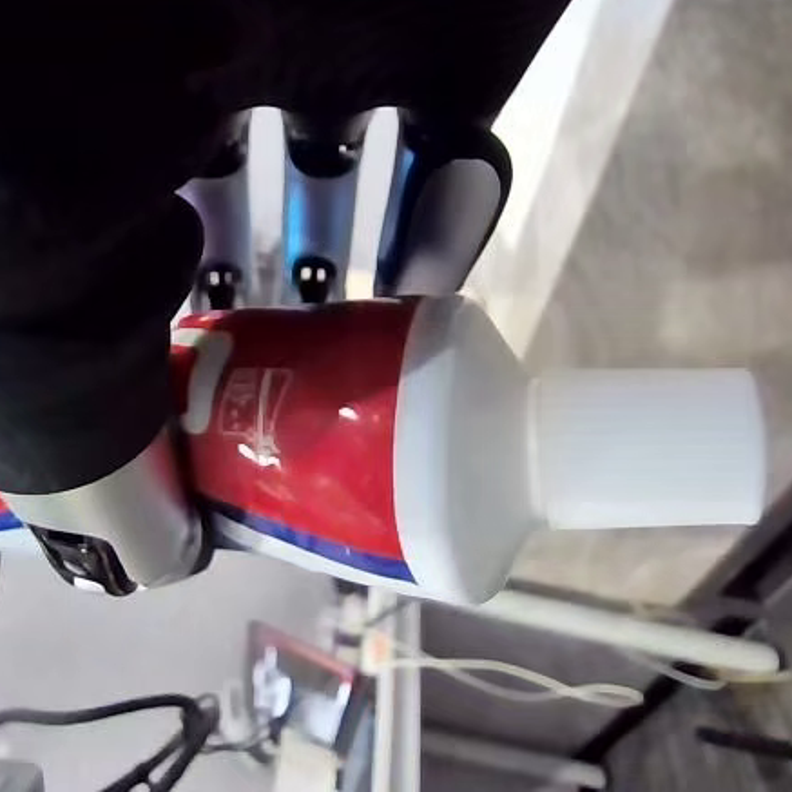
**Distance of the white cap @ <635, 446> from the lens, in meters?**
0.075 meters

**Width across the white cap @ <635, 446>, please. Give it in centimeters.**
3.0 centimeters

